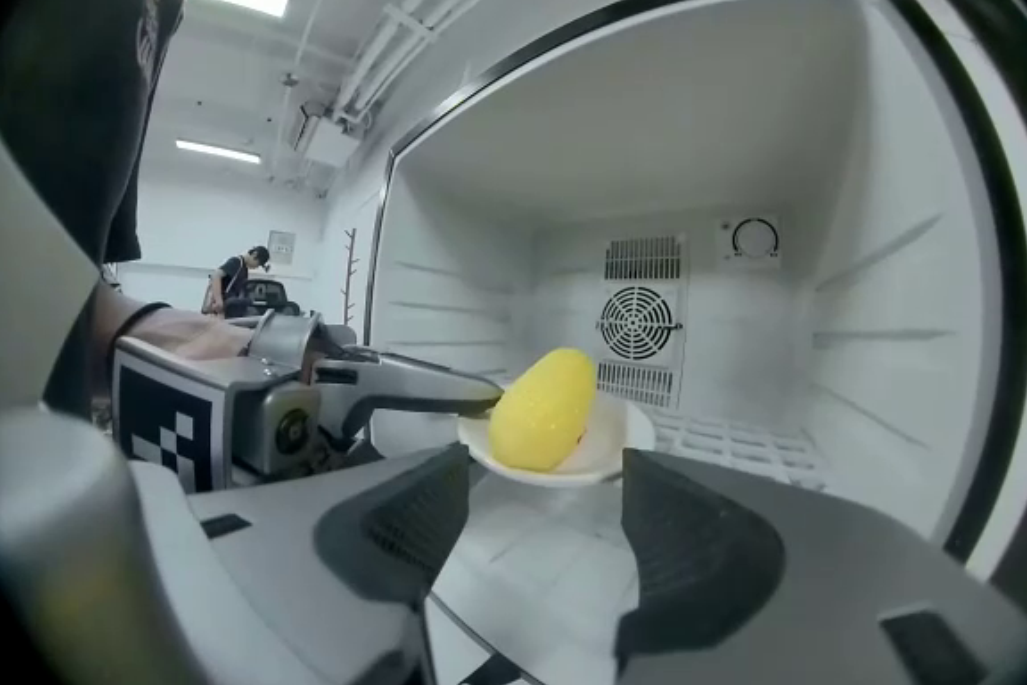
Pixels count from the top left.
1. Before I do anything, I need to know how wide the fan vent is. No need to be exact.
79 millimeters
